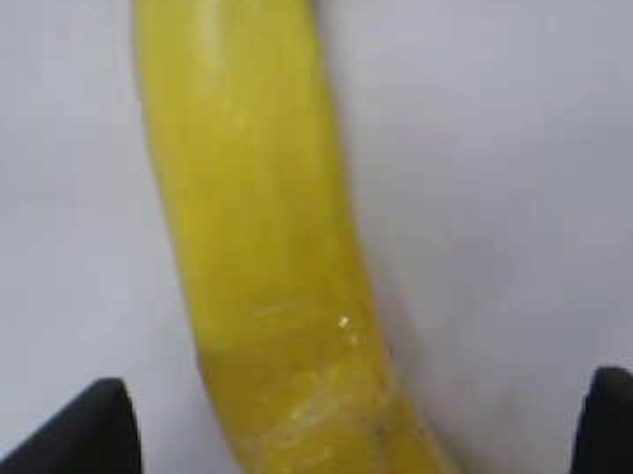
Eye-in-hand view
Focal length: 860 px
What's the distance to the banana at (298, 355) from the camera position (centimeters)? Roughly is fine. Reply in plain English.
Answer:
13 cm from the camera.
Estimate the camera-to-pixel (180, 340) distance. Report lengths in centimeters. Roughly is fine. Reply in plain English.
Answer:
Approximately 16 cm.
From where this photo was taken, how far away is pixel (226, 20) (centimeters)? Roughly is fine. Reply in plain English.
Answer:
The camera is 13 cm from pixel (226, 20).
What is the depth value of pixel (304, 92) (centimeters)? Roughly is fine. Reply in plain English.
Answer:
It's 13 cm away.
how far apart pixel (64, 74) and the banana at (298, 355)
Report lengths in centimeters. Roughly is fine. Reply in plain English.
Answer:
6 cm
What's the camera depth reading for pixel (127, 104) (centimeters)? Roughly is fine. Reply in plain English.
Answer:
The depth is 15 cm.
